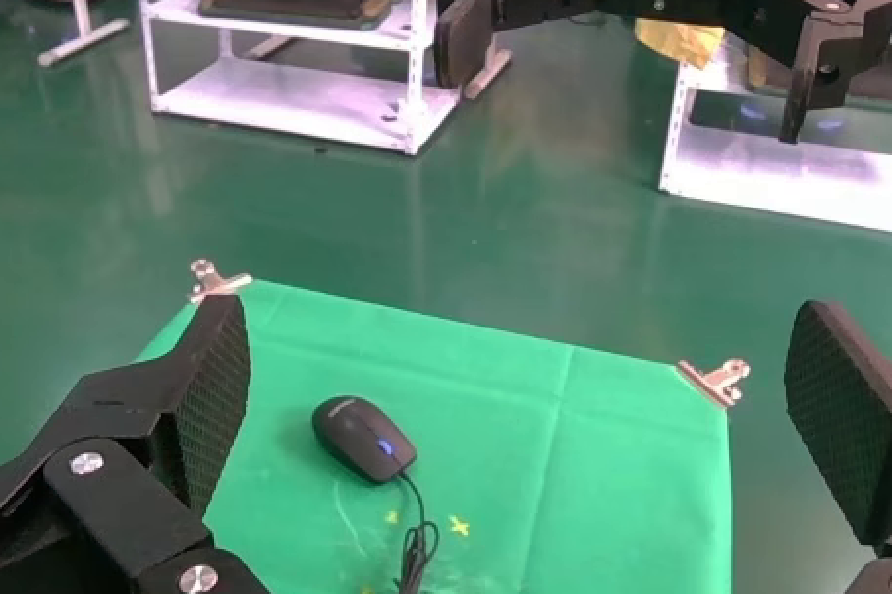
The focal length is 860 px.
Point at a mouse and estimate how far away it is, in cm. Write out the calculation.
Position in the image: (356, 429)
Edge pixels: (340, 459), (384, 415)
Size in pixels = sqrt((384 - 340)^2 + (459 - 415)^2) = 62 px
True size: about 5.2 cm
Depth = focal length * true size / size in pixels = 860 * 5.2 / 62 = 72.1 cm
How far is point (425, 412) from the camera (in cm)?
79.6
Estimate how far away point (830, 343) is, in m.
0.144
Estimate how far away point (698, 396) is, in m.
0.838
